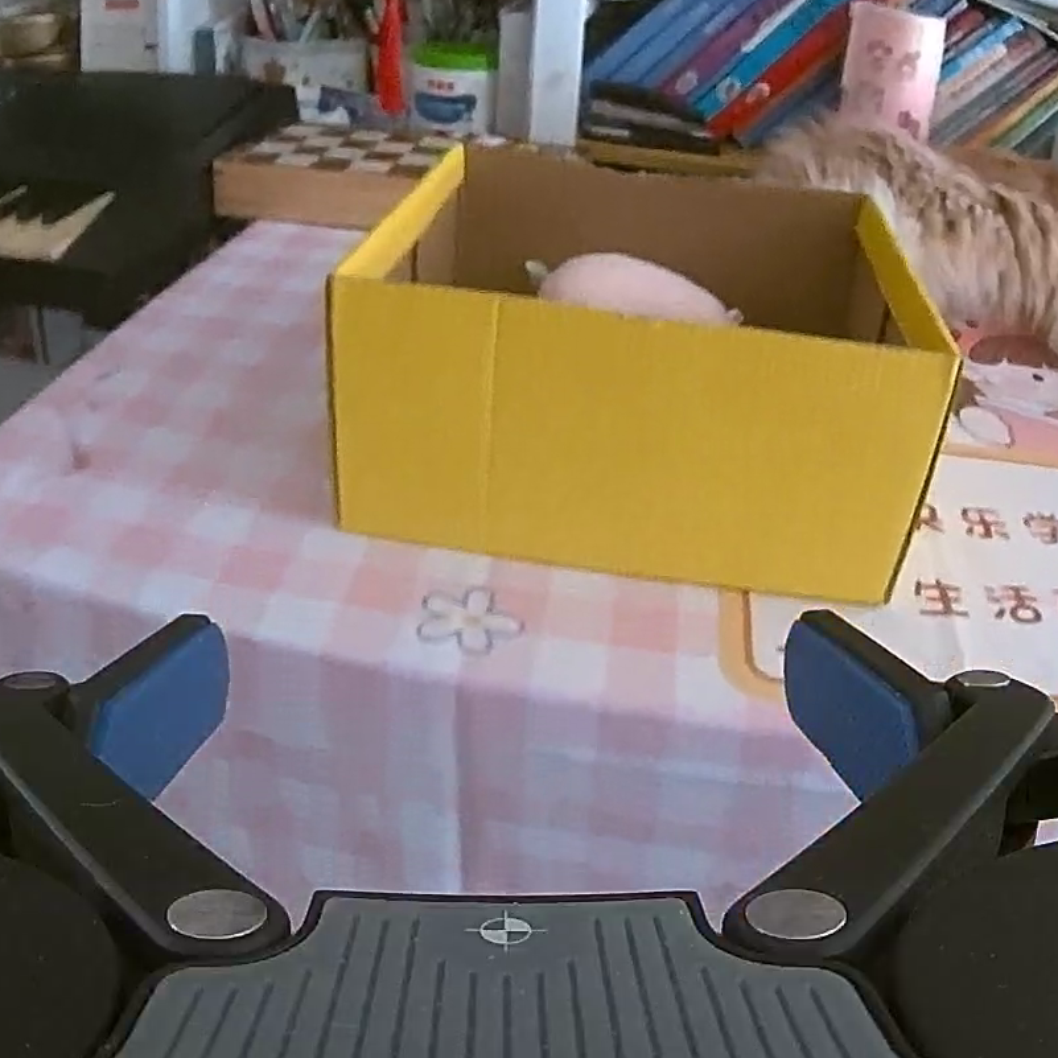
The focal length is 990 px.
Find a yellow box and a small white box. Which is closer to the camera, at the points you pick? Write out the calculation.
Yellow box: pixel (494, 420), depth ≈ 37.2 cm
Small white box: pixel (112, 3), depth ≈ 95.3 cm
Depths: 37.2 < 95.3
Closer to the camera: yellow box
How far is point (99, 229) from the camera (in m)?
0.674
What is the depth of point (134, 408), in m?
0.488
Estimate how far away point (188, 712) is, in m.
0.117
